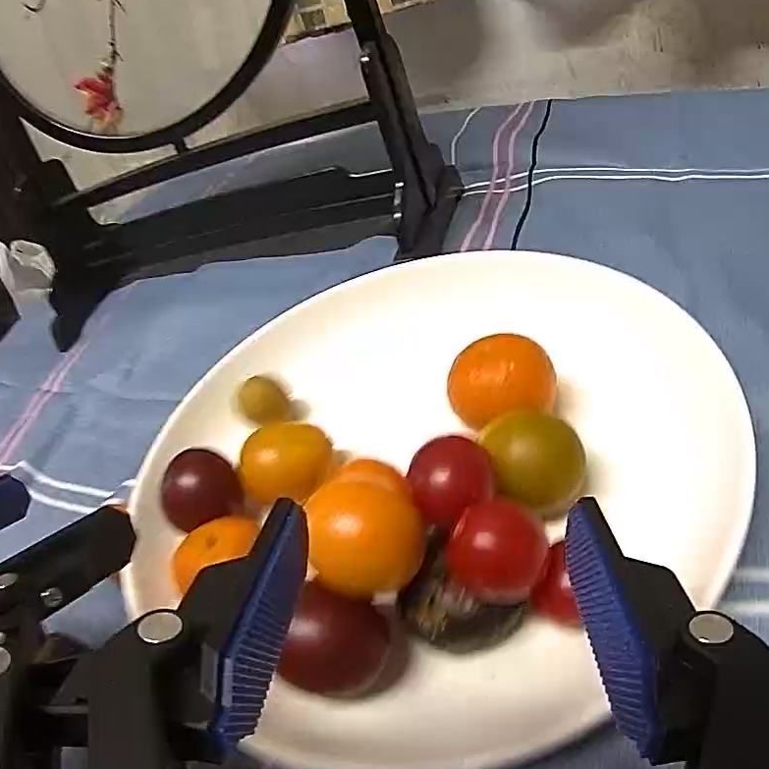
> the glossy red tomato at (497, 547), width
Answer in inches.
A gripper closing on the glossy red tomato at (497, 547) needs an opening of about 1.1 in.
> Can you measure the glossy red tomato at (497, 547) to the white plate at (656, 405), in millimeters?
Between the glossy red tomato at (497, 547) and the white plate at (656, 405), the distance is 108 mm.
